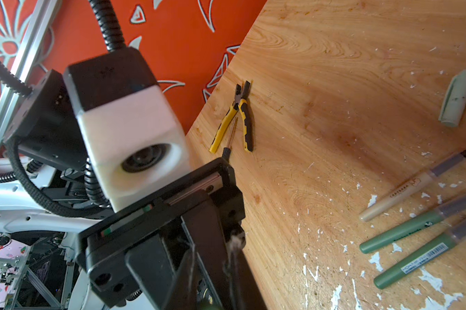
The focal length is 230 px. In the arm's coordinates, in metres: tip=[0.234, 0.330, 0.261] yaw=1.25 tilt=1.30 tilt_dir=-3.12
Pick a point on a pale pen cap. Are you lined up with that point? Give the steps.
Pale pen cap: pixel (457, 97)
Where the gripper would land if it went straight down: (411, 294)
Error right in the image ≈ 0.114 m
Error up in the image ≈ 0.149 m
Image right, in the arm's axes = (cos(yaw), sin(yaw)) = (cos(1.25), sin(1.25)) = (0.315, 0.949)
Image up, in the arm's axes = (-sin(yaw), cos(yaw)) = (-0.949, 0.315)
Move = error right * image right + error up * image up = 0.114 * (0.315, 0.949) + 0.149 * (-0.949, 0.315) = (-0.105, 0.155) m
New position = tip + move = (0.234, 0.330) + (-0.105, 0.155) = (0.129, 0.485) m
Distance to move = sqrt((-0.105)^2 + 0.155^2) = 0.187 m
Lined up (within 0.02 m)? 0.187 >= 0.02, so no
